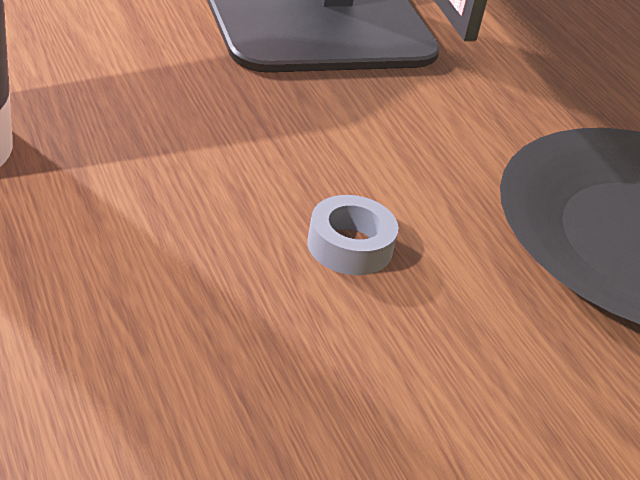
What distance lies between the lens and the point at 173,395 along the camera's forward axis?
1.711ft

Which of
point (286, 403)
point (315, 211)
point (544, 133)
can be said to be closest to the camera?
point (286, 403)

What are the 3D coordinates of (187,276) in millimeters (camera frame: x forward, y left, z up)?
(590, 76, -21)

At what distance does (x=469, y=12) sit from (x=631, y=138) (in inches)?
8.76

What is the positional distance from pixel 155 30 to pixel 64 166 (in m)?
0.187

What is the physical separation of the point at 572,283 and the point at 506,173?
0.105 meters

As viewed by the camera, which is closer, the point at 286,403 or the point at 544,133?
the point at 286,403

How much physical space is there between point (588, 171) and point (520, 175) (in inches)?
2.39

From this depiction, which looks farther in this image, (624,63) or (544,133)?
(624,63)

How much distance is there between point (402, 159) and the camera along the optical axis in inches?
27.90

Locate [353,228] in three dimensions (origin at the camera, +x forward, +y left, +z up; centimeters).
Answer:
(64.2, -2.1, 0.7)

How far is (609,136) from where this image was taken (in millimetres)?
736

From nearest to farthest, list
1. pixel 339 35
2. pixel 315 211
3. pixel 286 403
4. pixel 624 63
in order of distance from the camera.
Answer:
pixel 286 403 → pixel 315 211 → pixel 339 35 → pixel 624 63

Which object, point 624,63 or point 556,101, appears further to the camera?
point 624,63

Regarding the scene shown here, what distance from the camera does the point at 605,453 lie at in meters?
0.532

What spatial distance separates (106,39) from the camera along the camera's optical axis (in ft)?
2.542

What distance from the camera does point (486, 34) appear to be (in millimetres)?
866

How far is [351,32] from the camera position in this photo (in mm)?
815

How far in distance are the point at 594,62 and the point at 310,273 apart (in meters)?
0.378

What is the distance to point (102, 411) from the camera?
50.8cm

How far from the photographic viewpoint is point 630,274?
64.1 centimetres

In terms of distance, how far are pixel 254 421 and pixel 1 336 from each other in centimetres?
14.0

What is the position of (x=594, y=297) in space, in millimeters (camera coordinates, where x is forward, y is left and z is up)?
(598, -159, -33)
